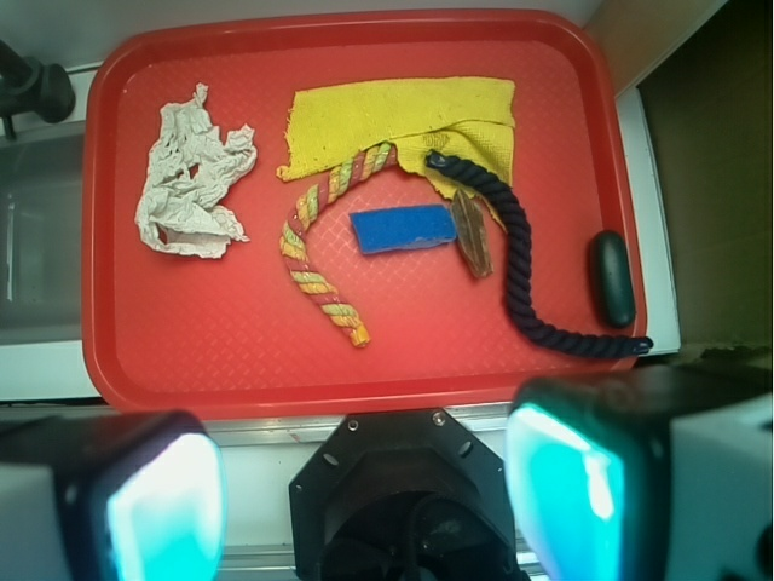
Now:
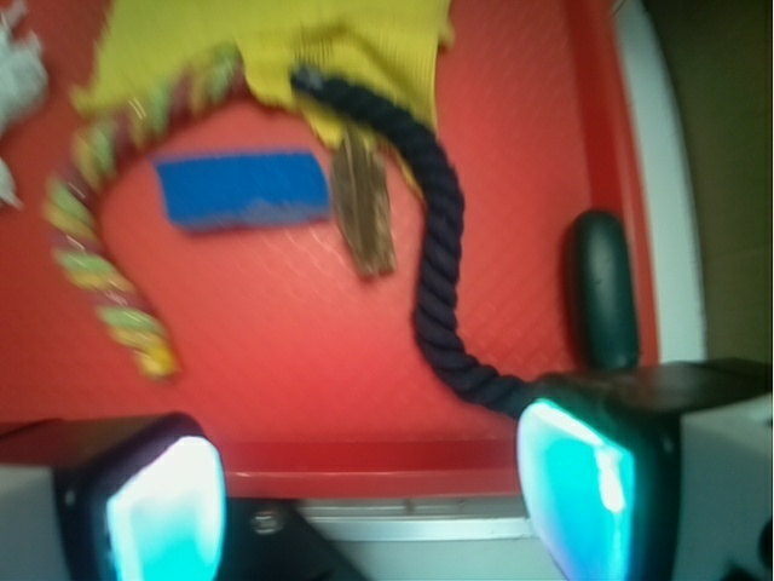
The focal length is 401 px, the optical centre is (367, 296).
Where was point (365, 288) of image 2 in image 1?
[475, 283]
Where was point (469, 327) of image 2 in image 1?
[536, 303]
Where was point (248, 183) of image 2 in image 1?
[409, 226]
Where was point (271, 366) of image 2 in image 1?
[423, 332]
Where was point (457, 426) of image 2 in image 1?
[533, 361]
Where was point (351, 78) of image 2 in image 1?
[460, 158]
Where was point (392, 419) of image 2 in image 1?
[495, 359]
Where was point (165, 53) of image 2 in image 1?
[339, 141]
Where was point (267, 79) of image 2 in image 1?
[410, 160]
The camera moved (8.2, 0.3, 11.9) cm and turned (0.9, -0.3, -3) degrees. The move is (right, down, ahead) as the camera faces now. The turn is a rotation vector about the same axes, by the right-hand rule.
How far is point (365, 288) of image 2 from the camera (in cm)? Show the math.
Same point in image 1: (475, 283)
Lens distortion: small
Without the rotation = (475, 283) rotated by (-0.9, 0.3, 3) degrees = (478, 295)
Disparity in x = 478 − 365 = 113 px
Pixels from centre = 478 − 367 = 111 px
Depth = (focal length × move right − pixels from centre × move ahead) ÷ disparity = (401 × 8.2 − 111 × 11.9) ÷ 113 = (3288.2 − 1320.9) ÷ 113 = 1967.3 ÷ 113 = 17.4 cm
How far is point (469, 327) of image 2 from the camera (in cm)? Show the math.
Same point in image 1: (536, 303)
Lens distortion: small
Without the rotation = (536, 303) rotated by (-0.9, 0.3, 3) degrees = (538, 318)
Disparity in x = 538 − 469 = 69 px
Pixels from centre = 538 − 367 = 171 px
Depth = (focal length × move right − pixels from centre × move ahead) ÷ disparity = (401 × 8.2 − 171 × 11.9) ÷ 69 = (3288.2 − 2034.9) ÷ 69 = 1253.3 ÷ 69 = 18.2 cm
